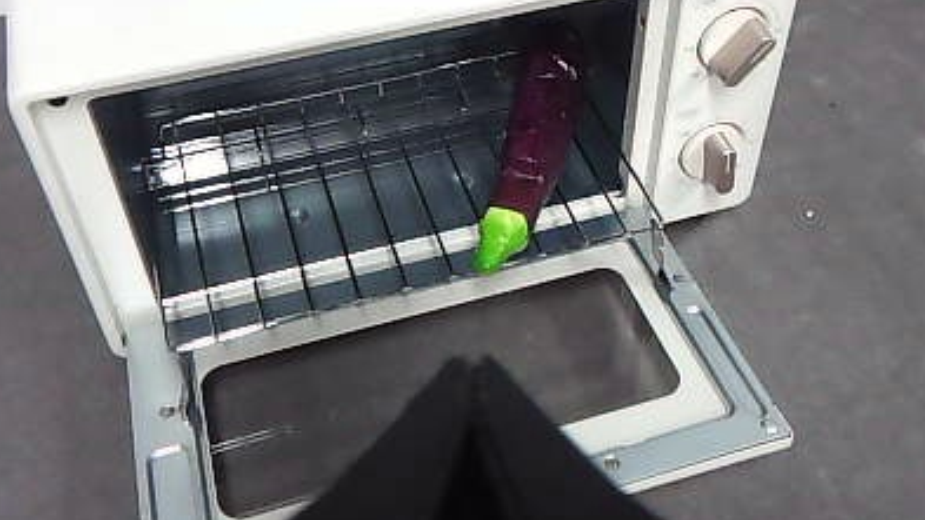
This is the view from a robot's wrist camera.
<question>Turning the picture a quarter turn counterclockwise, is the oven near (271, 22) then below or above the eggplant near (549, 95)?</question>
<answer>below</answer>
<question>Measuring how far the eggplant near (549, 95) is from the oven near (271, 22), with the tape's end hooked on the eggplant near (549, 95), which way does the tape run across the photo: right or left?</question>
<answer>left</answer>
